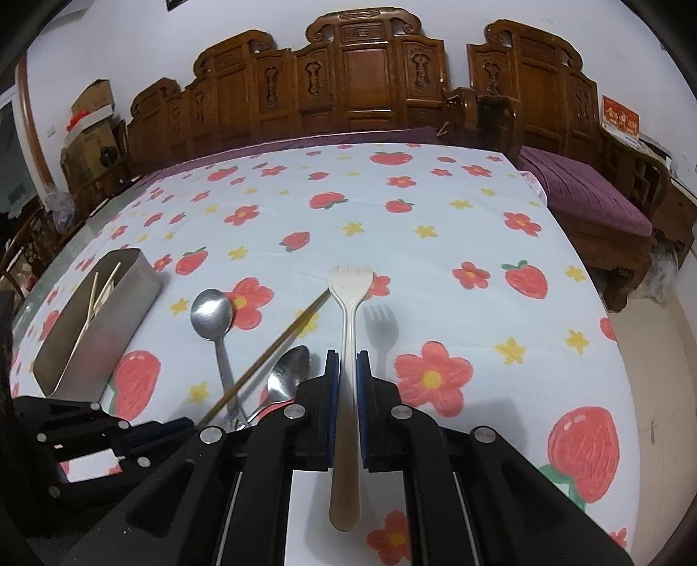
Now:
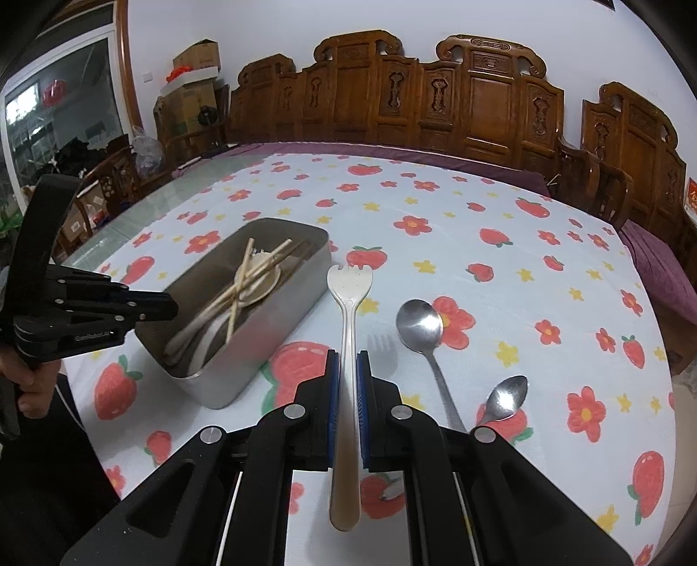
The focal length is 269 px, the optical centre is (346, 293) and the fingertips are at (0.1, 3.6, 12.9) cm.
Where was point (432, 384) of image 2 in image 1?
[215, 370]
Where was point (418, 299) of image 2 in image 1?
[208, 289]
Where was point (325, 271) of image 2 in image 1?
[150, 285]
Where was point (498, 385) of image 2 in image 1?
[276, 362]
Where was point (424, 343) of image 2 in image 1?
[205, 330]
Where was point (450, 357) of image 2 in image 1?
[239, 339]
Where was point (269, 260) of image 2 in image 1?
[107, 288]
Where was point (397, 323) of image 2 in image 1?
[189, 317]
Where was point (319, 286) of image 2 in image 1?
[145, 299]
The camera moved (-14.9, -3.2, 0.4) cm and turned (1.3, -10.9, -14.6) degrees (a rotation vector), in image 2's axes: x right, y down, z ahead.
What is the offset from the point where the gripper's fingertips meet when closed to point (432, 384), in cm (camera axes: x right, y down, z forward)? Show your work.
Same point in image 1: (215, 370)
Lens distortion: too large to triangulate
Depth by eye ≈ 20.6 cm
Right of the camera ≈ 7.1 cm
Down from the camera ≈ 7.5 cm
Offset = (right, down, depth) − fingertips = (7.1, 7.5, 20.6) − (0.1, 3.6, 12.9) = (7.0, 3.9, 7.7) cm
Is that point where the fingertips would close? no
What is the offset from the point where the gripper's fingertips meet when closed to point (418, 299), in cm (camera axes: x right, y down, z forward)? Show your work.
Same point in image 1: (208, 289)
Lens distortion: too large to triangulate
Depth by eye ≈ 25.0 cm
Right of the camera = (x − centre x) × depth / focal length = (418 − 346) × 25.0 / 269 = 6.7 cm
Down from the camera = (y − centre y) × depth / focal length = (299 − 293) × 25.0 / 269 = 0.6 cm
Offset = (right, down, depth) − fingertips = (6.7, 0.6, 25.0) − (0.1, 3.6, 12.9) = (6.6, -3.0, 12.1) cm
Is that point where the fingertips would close? no
